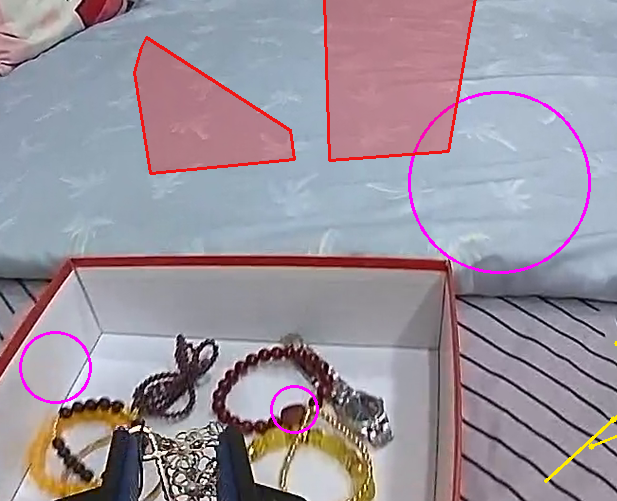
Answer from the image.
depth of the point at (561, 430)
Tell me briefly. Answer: About 28.5 cm.
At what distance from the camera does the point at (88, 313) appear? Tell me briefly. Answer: Somewhere near 36.2 cm.
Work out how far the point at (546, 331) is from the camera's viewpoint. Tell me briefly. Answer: Approximately 34.1 cm.
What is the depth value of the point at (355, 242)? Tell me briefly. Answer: Around 37.3 cm.
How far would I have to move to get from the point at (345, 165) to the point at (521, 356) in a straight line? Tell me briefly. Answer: approx 20.1 cm
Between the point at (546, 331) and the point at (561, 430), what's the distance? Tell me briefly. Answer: Around 7.2 cm, point to point.
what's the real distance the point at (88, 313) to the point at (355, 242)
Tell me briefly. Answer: approx 17.9 cm
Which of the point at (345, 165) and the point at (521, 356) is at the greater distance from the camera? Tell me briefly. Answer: The point at (345, 165), I'd say.
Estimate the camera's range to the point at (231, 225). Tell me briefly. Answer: Maybe 40.2 cm.
